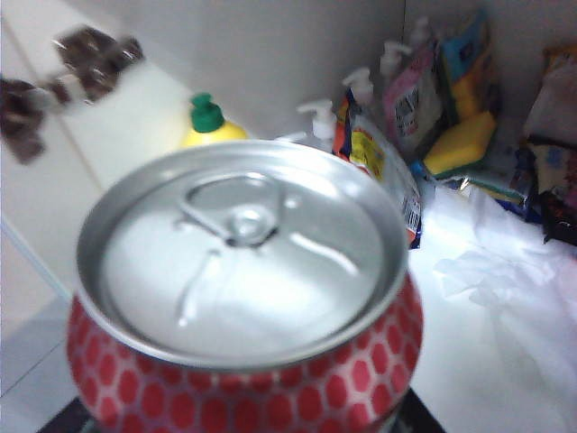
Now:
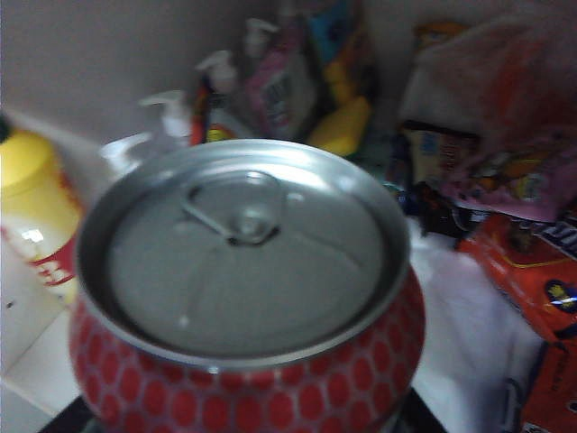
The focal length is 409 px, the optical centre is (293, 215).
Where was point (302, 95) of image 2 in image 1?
[429, 109]
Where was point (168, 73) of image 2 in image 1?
[318, 87]
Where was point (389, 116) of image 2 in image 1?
[513, 132]
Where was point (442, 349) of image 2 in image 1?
[560, 341]
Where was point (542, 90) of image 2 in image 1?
out of view
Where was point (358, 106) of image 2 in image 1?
[482, 121]
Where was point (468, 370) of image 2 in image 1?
out of view
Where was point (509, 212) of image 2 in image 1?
out of view
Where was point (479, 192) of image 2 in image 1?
out of view
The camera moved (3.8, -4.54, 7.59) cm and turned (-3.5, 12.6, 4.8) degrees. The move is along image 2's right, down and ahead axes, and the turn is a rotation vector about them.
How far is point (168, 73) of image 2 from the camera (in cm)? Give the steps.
Same point in image 1: (318, 87)
Lens distortion: small
Without the rotation = (318, 87) rotated by (3.5, -12.6, -4.8) degrees = (215, 59)
Parallax in x = 215 − 168 = 47 px
Pixels from centre = 215 − 293 = -78 px
Depth = (focal length × move right − pixels from centre × move ahead) ÷ parallax = (409 × 3.8 − (-78) × 7.59) ÷ 47 = (1554.2 − (-592.02)) ÷ 47 = 2146.22 ÷ 47 = 45.7 cm
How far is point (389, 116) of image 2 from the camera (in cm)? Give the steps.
Same point in image 1: (513, 132)
Lens distortion: small
Without the rotation = (513, 132) rotated by (3.5, -12.6, -4.8) degrees = (402, 100)
Parallax in y = 100 − 116 = -16 px
Pixels from centre = 100 − 215 = -115 px
Depth = (focal length × move down − pixels from centre × move ahead) ÷ parallax = (409 × (-4.54) − (-115) × 7.59) ÷ (-16) = (-1856.86 − (-872.85)) ÷ (-16) = -984.01 ÷ (-16) = 61.5 cm
